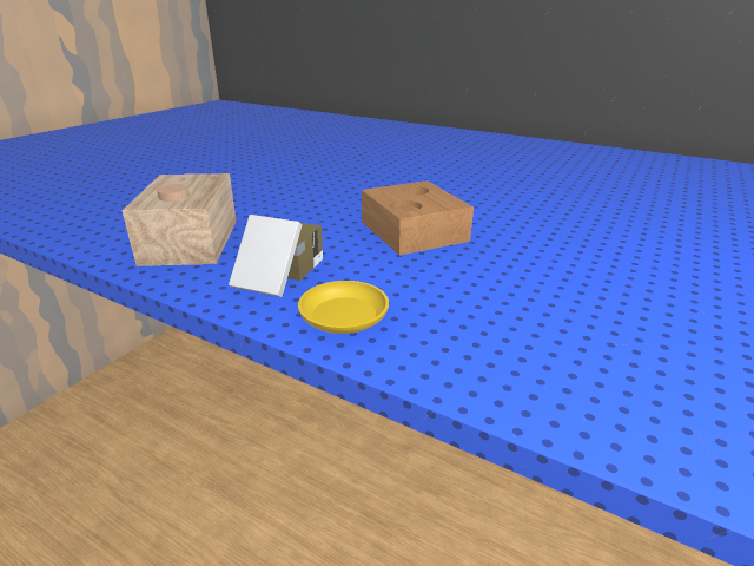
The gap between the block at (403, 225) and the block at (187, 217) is 171 mm.
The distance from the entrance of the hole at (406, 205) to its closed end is 8 mm.
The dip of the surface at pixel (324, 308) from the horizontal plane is 2°.
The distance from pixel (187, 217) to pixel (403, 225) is 238 mm.
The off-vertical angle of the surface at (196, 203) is 89°.
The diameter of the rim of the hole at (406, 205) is 39 mm.
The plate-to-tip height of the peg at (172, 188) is 9 mm.
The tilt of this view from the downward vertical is 61°.
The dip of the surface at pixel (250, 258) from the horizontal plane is 48°.
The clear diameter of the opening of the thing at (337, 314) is 79 mm.
